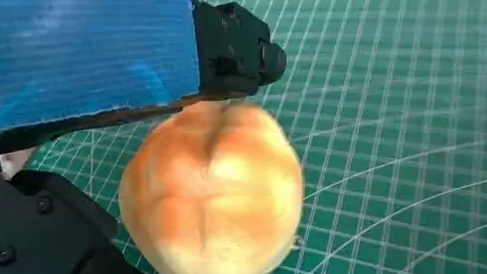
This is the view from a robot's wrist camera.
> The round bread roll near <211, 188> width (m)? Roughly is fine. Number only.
0.07
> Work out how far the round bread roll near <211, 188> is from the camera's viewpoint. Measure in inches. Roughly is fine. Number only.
5
